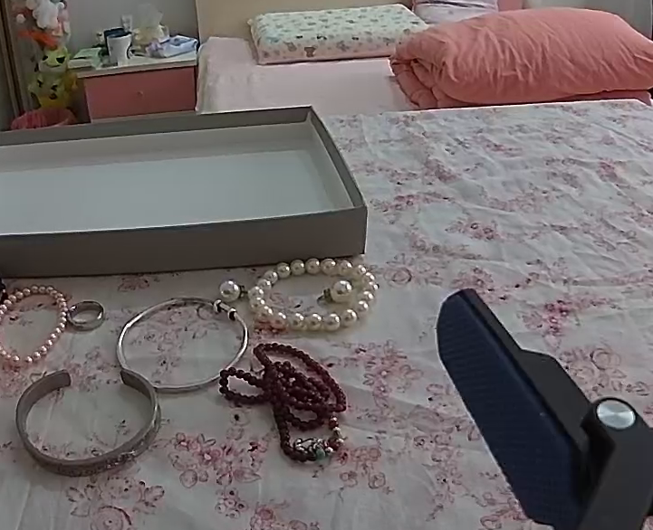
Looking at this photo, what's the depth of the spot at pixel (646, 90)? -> Close to 130.2 centimetres.
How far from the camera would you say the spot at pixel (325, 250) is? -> About 35.6 centimetres from the camera.
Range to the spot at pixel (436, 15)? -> Looks like 206.8 centimetres.
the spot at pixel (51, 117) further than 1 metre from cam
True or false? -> true
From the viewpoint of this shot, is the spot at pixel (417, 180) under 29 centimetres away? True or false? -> false
